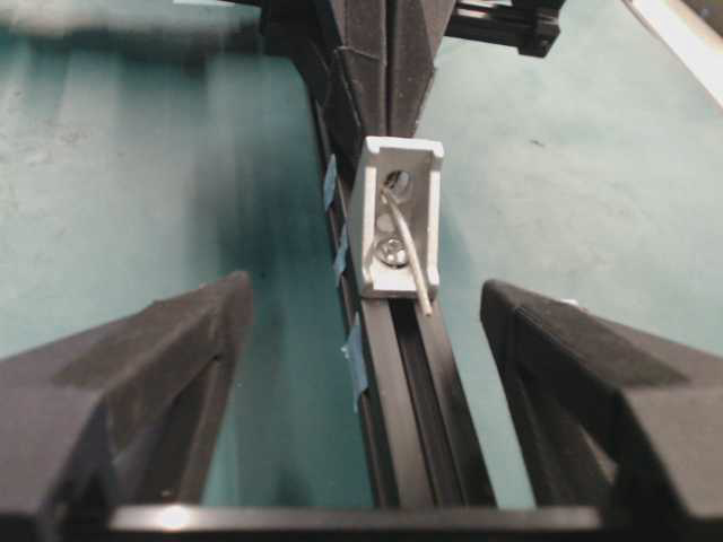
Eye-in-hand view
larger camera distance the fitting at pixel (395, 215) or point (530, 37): Point (530, 37).
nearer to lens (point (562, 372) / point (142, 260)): Point (562, 372).
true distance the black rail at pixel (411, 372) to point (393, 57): 8.3 centimeters.
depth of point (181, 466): 12.9 centimeters.
